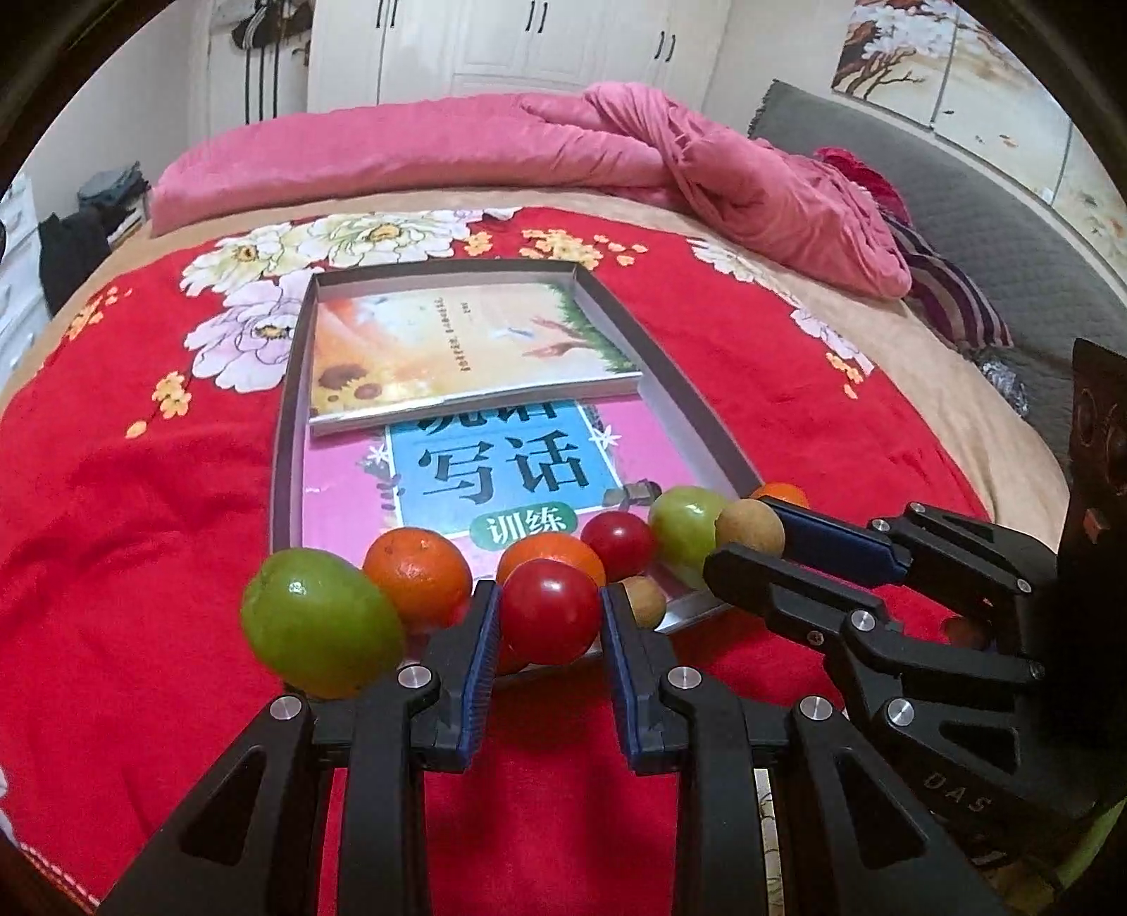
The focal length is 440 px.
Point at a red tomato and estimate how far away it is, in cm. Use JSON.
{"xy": [549, 602], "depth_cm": 10.4}
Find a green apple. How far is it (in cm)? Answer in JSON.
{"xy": [318, 624], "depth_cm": 9.8}
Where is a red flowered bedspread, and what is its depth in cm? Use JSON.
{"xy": [194, 402], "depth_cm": 19.4}
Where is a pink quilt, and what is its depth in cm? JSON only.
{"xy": [620, 138], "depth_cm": 59.8}
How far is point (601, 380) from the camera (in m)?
0.262
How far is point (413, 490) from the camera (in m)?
0.199
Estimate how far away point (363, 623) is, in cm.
10.7
